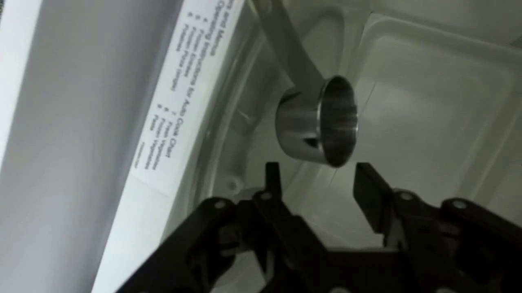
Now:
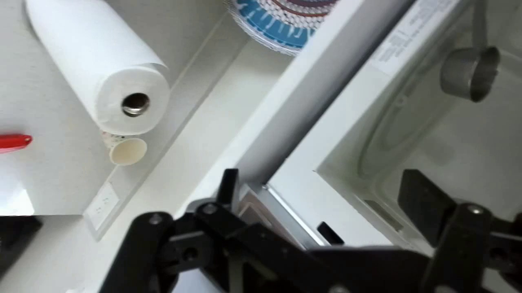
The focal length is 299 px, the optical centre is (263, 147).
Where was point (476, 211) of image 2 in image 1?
on the gripper
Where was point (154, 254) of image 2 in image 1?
on the gripper
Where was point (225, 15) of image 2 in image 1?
hidden
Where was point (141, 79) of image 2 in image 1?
out of view
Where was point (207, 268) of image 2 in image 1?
on the gripper
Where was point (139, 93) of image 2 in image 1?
out of view
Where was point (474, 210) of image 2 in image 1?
on the gripper
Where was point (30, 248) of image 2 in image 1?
out of view
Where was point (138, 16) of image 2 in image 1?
out of view
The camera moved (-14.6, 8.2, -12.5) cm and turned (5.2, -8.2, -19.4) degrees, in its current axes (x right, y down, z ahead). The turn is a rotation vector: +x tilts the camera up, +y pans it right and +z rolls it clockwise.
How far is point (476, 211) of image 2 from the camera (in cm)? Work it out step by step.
Match in image 1: it moves with the camera, so can't triangulate
Depth by eye ~ 11.4 cm
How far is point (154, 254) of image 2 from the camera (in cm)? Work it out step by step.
Match in image 1: it moves with the camera, so can't triangulate
Depth by eye ~ 9.0 cm
